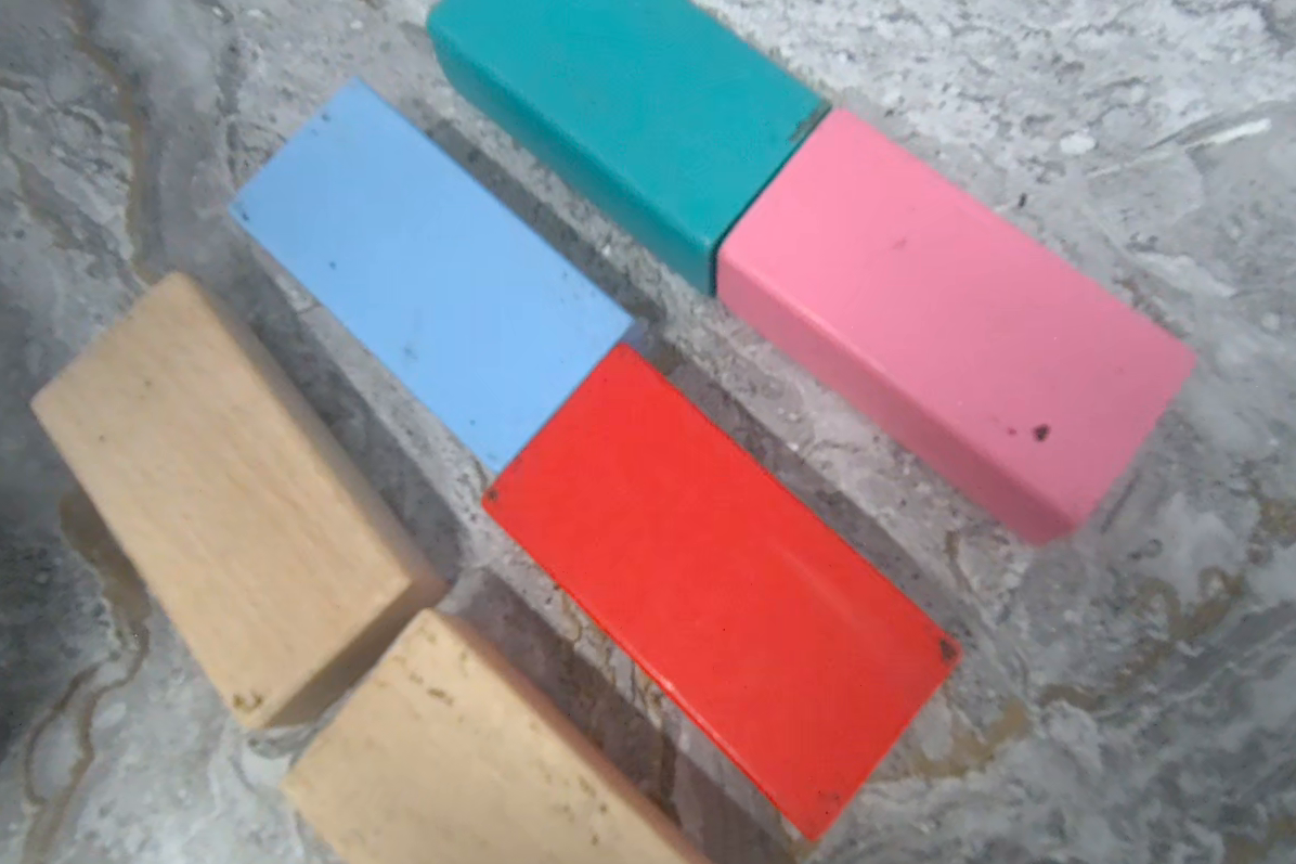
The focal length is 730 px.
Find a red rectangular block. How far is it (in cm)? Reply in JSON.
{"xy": [789, 648], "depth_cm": 9.2}
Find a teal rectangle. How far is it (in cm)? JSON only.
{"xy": [644, 101], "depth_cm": 10.8}
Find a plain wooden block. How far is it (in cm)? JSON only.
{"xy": [283, 567], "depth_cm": 9.7}
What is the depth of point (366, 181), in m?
0.107
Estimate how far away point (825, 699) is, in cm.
9.0
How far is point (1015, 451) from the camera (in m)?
0.095
